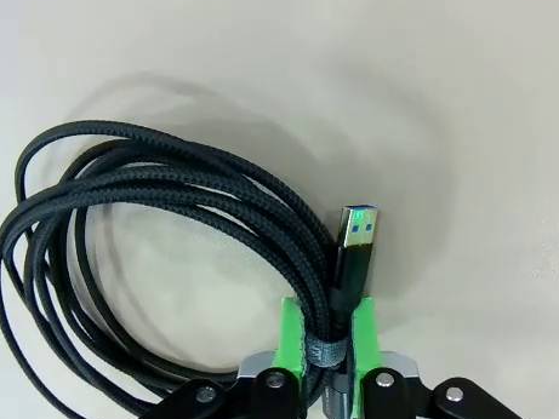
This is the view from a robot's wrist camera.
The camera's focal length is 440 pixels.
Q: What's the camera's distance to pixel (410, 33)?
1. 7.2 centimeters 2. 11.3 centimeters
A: 2. 11.3 centimeters
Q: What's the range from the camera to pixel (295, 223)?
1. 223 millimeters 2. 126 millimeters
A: 2. 126 millimeters
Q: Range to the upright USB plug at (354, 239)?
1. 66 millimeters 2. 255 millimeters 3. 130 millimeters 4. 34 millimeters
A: 3. 130 millimeters
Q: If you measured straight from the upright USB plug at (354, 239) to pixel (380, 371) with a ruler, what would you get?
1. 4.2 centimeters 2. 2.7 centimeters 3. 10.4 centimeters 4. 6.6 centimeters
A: 1. 4.2 centimeters
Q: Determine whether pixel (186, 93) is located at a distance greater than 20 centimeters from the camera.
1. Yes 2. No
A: 2. No
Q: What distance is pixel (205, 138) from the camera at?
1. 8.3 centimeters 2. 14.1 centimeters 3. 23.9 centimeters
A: 2. 14.1 centimeters
